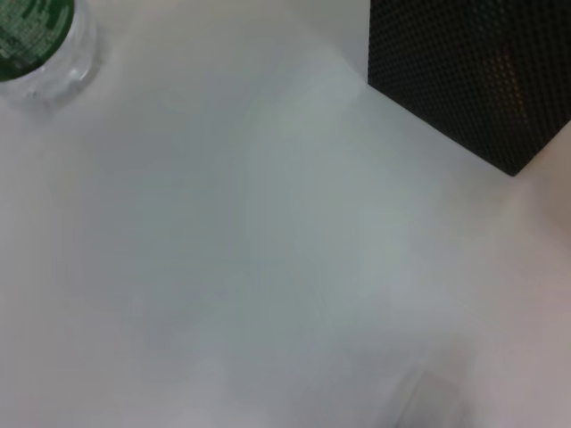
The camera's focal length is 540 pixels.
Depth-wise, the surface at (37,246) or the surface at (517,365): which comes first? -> The surface at (517,365)
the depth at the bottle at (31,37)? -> Approximately 20.2 centimetres
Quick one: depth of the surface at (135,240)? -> Approximately 22.5 centimetres
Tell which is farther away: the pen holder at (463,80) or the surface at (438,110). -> The surface at (438,110)
